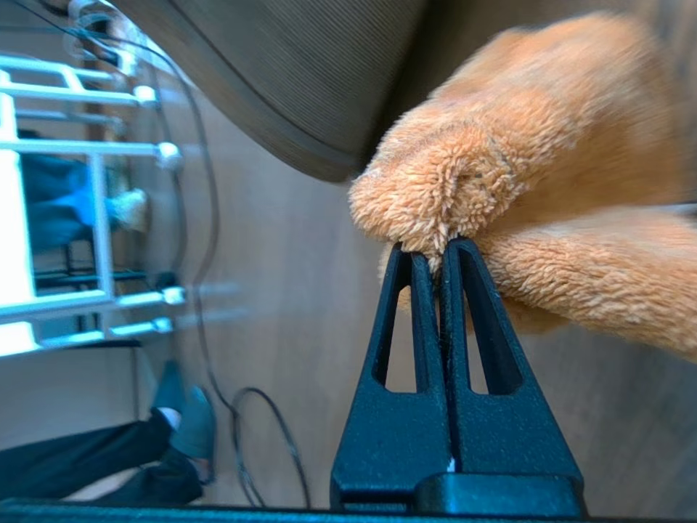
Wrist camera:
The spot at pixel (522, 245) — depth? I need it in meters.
~0.124 m
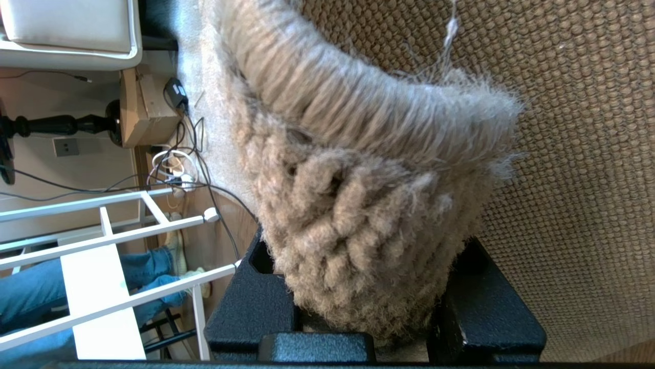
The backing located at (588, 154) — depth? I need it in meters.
~0.117 m
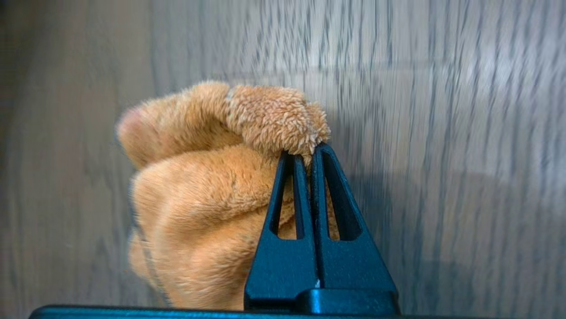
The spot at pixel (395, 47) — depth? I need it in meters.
~0.149 m
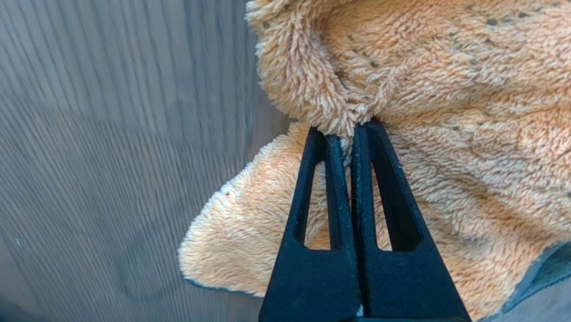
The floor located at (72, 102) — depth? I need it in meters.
~0.169 m
